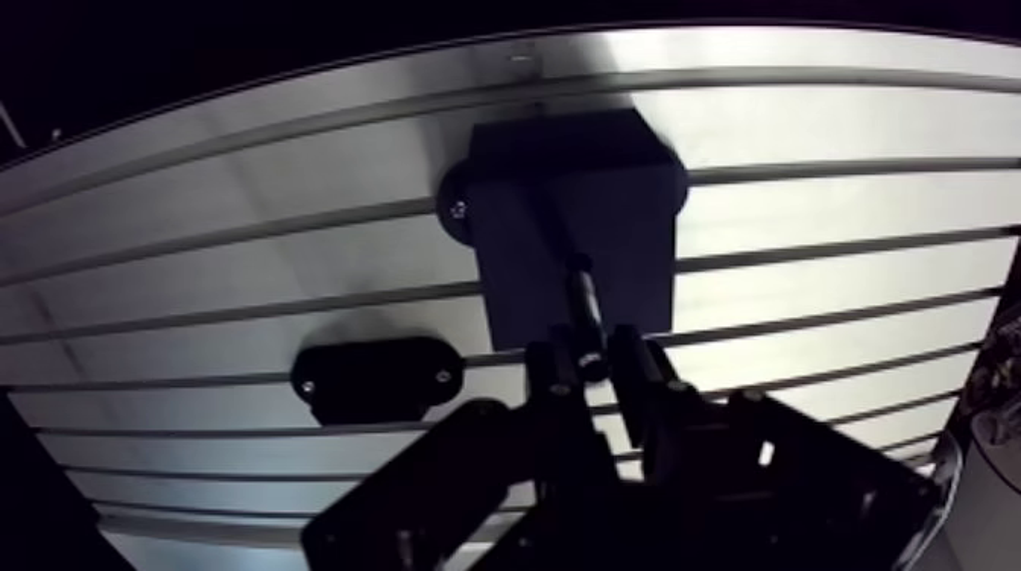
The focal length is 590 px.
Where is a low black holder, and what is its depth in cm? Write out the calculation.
Position in the image: (376, 380)
Endpoints: (375, 342), (380, 423)
Size in pixels = √((380 - 375)² + (423 - 342)²) = 81 px
True size ≈ 4.7 cm
Depth = focal length · true size / size in pixels = 590 · 4.7 / 81 = 34.2 cm
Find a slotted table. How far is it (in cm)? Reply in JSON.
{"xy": [851, 213], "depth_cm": 27.2}
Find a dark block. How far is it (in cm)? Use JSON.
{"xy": [570, 198], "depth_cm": 19.8}
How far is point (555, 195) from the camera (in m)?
0.198
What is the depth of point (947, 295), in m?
0.304
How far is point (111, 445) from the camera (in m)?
0.397
